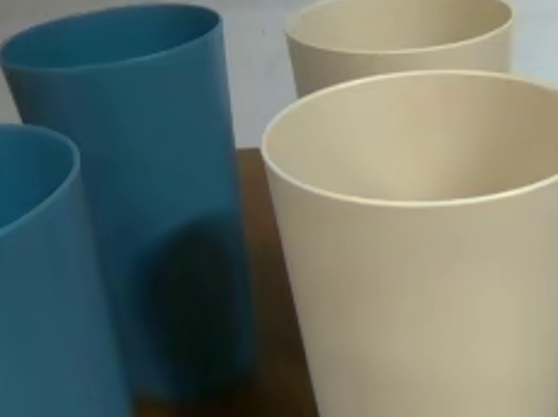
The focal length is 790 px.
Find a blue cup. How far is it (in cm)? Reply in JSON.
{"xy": [117, 71], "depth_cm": 28.2}
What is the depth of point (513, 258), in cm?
18.4
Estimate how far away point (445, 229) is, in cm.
17.6
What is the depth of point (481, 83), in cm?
24.6
